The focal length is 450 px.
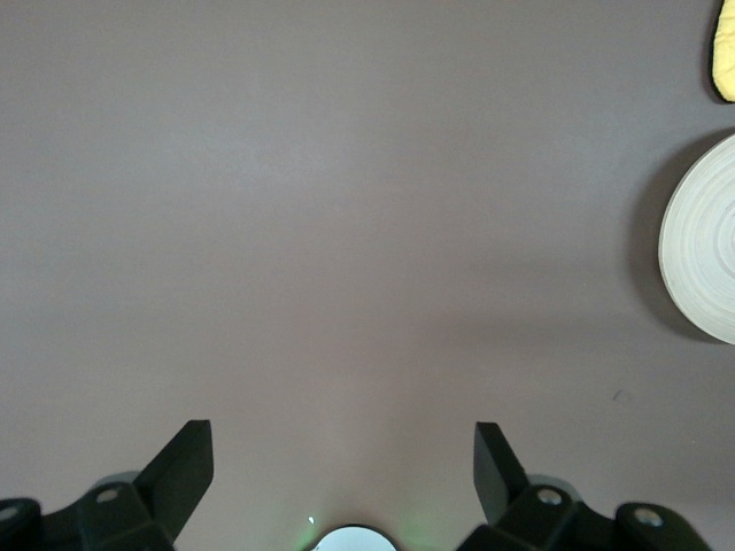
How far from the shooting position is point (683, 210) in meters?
0.575

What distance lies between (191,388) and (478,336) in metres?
0.452

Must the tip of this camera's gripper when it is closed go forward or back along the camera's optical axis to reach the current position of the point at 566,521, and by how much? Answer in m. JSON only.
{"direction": "back", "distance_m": 0.068}

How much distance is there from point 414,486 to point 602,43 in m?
0.692

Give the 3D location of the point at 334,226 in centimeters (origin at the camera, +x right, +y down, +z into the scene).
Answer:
(-5.2, -7.7, 63.8)

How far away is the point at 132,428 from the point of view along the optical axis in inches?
28.26

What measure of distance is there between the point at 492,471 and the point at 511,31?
0.610 metres

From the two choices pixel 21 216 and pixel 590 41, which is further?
pixel 21 216

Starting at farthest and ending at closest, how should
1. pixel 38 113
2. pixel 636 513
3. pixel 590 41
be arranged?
1. pixel 38 113
2. pixel 590 41
3. pixel 636 513

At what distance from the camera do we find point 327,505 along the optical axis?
2.370 ft

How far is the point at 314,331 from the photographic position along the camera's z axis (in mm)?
669

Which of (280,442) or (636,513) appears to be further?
(280,442)

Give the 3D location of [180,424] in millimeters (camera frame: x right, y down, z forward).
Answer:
(-306, 231, 711)

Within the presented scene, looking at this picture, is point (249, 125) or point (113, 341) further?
point (113, 341)

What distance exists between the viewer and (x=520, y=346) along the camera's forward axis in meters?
0.655

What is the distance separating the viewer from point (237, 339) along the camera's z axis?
2.227 feet

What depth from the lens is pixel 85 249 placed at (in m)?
0.667

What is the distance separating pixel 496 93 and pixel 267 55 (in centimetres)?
31.5

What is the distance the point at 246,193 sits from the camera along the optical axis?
0.637m

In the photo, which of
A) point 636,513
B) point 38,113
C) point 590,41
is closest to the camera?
point 636,513

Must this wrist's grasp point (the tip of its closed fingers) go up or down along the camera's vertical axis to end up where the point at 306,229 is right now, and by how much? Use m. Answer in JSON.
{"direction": "up", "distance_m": 0.136}

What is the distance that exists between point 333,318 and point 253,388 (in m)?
0.172

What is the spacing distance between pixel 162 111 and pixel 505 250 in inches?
20.62

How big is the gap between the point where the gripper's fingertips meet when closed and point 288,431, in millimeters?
578

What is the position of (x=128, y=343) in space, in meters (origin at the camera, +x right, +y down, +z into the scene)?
(-0.380, 0.099, 0.691)

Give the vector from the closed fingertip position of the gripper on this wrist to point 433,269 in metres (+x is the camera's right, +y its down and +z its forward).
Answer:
(0.100, -0.078, 0.476)

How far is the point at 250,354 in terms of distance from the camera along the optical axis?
2.238ft
